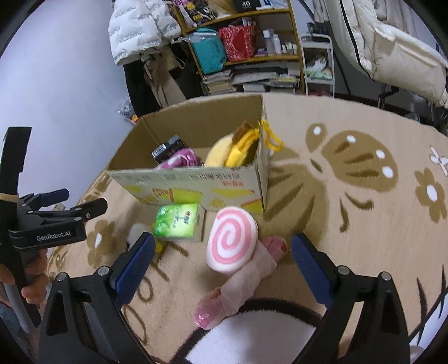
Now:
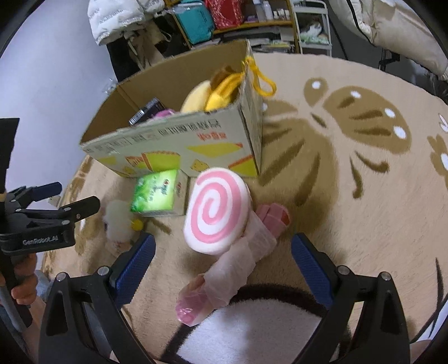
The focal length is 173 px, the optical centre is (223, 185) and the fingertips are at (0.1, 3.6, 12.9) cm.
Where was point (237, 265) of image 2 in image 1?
[247, 280]
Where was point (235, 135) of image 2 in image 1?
[250, 184]
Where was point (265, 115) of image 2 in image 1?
[271, 160]
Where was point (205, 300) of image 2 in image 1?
[220, 308]
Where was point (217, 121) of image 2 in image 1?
[239, 174]
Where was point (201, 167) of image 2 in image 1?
[218, 204]
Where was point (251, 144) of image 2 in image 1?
[261, 191]
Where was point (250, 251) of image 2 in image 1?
[257, 270]
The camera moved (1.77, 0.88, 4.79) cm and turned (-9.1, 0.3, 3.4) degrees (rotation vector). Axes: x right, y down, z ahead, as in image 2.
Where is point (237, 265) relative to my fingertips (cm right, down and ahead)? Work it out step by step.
Same point in image 1: (247, 280)
Lens distortion: too large to triangulate
Depth: about 12.0 cm
Right of the camera: about 1.0 cm
Down from the camera: about 6.0 cm
Offset = (right, down, depth) - fingertips = (1.0, 6.0, 12.0) - (0.1, 3.6, 12.9) = (0.9, 2.4, -0.9) cm
Between the fingers? no
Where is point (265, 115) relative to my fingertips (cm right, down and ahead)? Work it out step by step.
Same point in image 1: (271, 160)
Lens distortion: too large to triangulate
Depth: about 24.2 cm
Right of the camera: about 6.3 cm
Down from the camera: about -10.6 cm
Offset = (right, down, depth) - fingertips = (6.3, -10.6, 24.2) - (0.1, 3.6, 12.9) = (6.2, -14.2, 11.3) cm
Between the fingers? no
